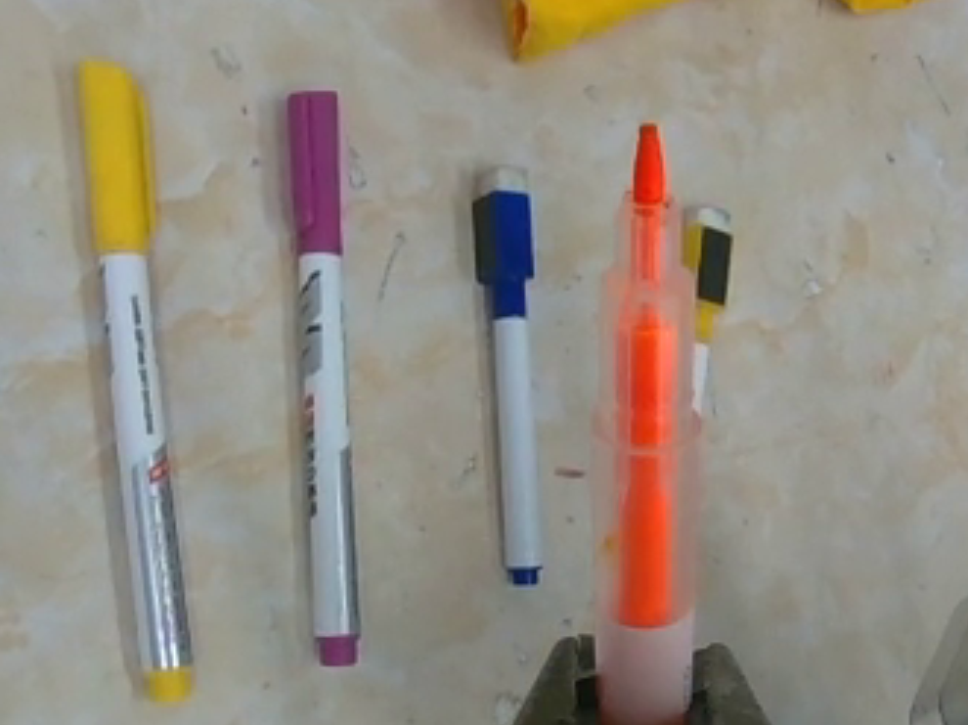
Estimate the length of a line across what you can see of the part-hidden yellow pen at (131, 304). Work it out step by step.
Actual span ≈ 14.0 cm
Endpoints: (109, 66), (169, 700)
Span in the image = √((169 − 109)² + (700 − 66)²) = 637 px
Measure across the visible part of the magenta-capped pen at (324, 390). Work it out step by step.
Actual span ≈ 13.7 cm
Endpoints: (313, 91), (335, 663)
Span in the image = √((335 − 313)² + (663 − 91)²) = 572 px
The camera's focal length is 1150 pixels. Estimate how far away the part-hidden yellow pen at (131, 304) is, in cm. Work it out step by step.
Distance = focal length × actual span / span in the image = 1150 × 14.0 / 637 = 25.3 cm
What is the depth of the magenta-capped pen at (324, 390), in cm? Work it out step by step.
Distance = focal length × actual span / span in the image = 1150 × 13.7 / 572 = 27.5 cm
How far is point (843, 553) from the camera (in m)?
0.38
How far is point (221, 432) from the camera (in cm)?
27.0
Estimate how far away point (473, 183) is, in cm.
30.9
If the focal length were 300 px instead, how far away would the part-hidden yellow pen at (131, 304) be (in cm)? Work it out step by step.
Distance = focal length × actual span / span in the image = 300 × 14.0 / 637 = 6.6 cm
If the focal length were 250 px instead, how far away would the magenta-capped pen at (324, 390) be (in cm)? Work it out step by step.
Distance = focal length × actual span / span in the image = 250 × 13.7 / 572 = 6.0 cm
